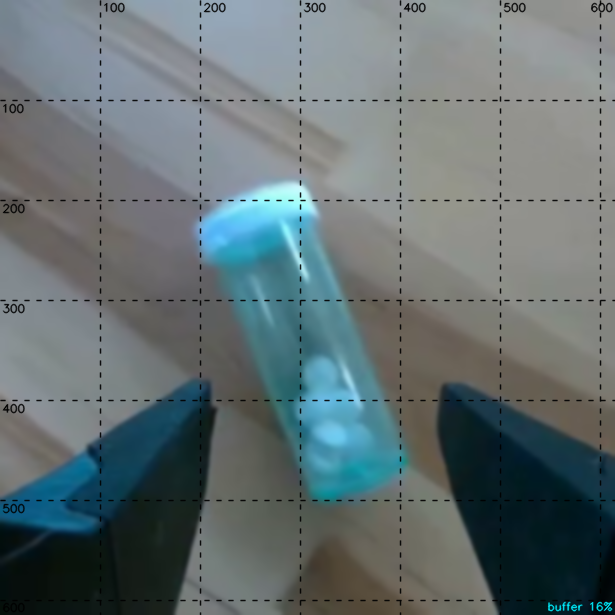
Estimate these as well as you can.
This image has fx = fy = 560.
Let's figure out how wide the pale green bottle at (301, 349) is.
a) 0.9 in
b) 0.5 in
a)
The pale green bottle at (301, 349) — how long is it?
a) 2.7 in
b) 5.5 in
a)
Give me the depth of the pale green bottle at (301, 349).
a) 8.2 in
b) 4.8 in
b)
